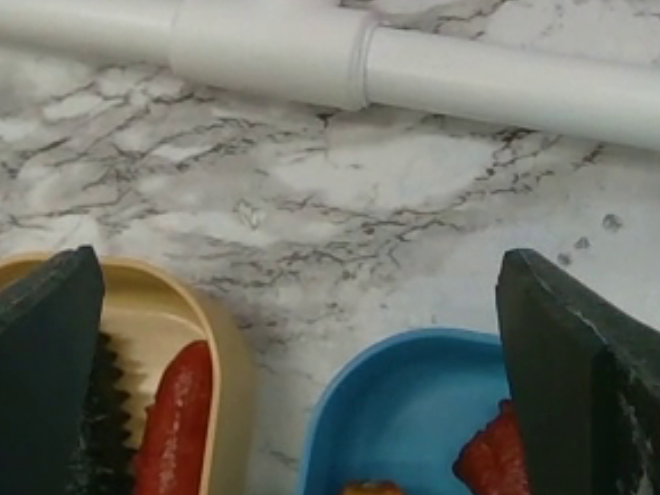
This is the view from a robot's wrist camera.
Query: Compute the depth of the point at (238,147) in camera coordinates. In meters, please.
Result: It's about 0.319 m away.
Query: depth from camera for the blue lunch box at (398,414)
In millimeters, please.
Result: That's 280 mm.
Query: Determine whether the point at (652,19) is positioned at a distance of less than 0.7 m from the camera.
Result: yes
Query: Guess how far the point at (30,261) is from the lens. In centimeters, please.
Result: Close to 28.2 cm.
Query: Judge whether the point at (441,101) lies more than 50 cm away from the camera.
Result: no
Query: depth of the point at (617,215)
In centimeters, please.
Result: Depth: 28.5 cm.
